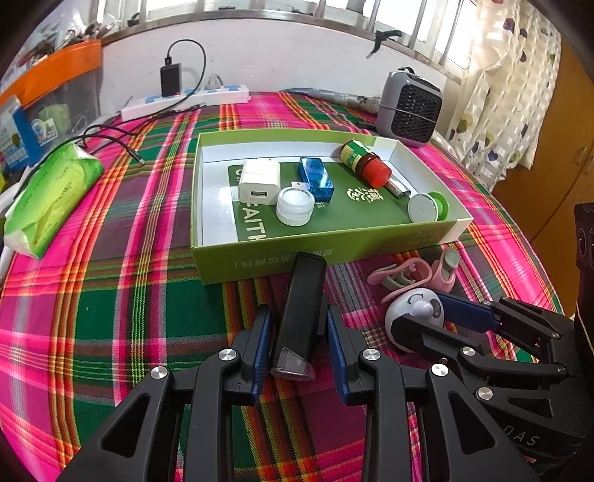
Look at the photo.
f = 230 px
Range to the spot at pixel 279,439?
[1] 41.5 centimetres
[2] 18.9 centimetres
[3] 8.6 centimetres
[4] 90.9 centimetres

3

What is the depth value of the spot at pixel 215,241?
[1] 27.9 centimetres
[2] 15.1 centimetres

2

Find the distance between the spot at pixel 286,350 and the camera.
[1] 6.2 centimetres
[2] 9.3 centimetres
[3] 4.1 centimetres

2

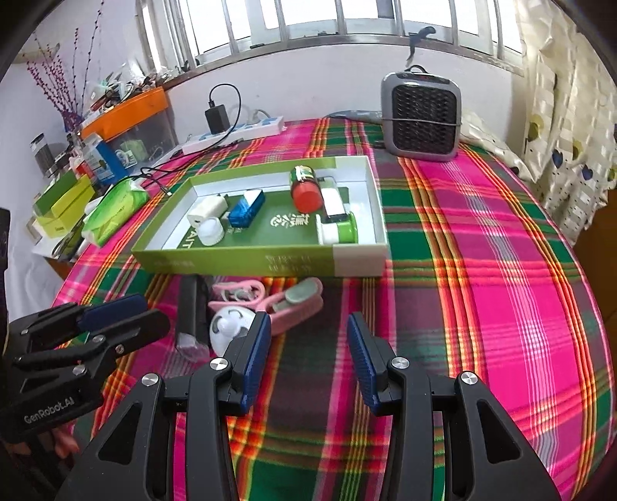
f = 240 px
Range to the spot at pixel 175,111?
[1] 54.6 centimetres
[2] 104.2 centimetres

1

What is the depth value of the spot at pixel 150,338?
[1] 4.7 centimetres
[2] 11.1 centimetres
[3] 17.2 centimetres
[4] 7.2 centimetres

2

Find the distance between the spot at pixel 410,369 and the camera.
[1] 25.1 centimetres
[2] 7.2 centimetres
[3] 13.5 centimetres
[4] 3.9 centimetres

2

